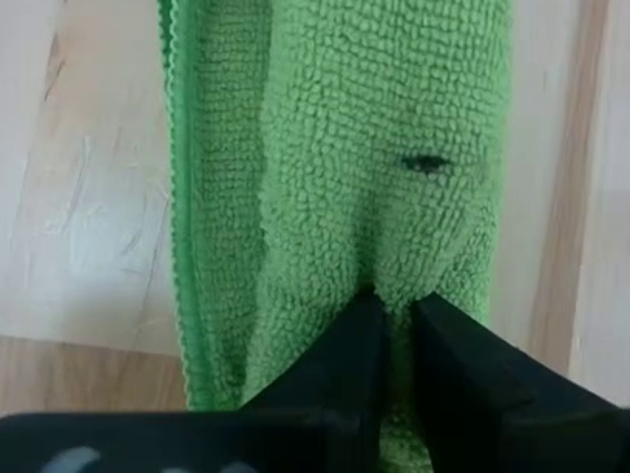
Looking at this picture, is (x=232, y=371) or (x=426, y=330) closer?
(x=426, y=330)

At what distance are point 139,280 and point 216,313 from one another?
0.056 feet

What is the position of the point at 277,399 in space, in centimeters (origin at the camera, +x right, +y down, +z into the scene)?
(-0.5, 2.0, 6.2)

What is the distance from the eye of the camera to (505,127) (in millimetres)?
102

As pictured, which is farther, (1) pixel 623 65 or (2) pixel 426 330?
(1) pixel 623 65

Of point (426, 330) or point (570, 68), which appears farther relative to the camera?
point (570, 68)

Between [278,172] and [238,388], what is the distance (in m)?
0.047

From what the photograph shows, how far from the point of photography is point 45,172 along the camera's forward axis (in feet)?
0.336

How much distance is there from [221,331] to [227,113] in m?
0.046

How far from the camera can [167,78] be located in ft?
0.338

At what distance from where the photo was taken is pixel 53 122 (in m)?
0.102

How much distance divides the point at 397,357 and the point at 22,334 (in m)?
0.075

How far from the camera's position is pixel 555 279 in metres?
0.111

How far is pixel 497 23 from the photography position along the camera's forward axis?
9.6 centimetres

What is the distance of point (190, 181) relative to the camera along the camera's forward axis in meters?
0.105

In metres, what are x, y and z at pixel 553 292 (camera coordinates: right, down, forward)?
(0.055, 0.013, 0.111)

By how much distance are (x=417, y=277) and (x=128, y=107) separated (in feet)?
0.221

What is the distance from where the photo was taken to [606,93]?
111 millimetres

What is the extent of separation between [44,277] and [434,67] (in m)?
0.088

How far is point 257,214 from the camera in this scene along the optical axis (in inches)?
4.18

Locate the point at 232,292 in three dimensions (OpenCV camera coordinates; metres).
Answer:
(-0.017, 0.012, 0.107)
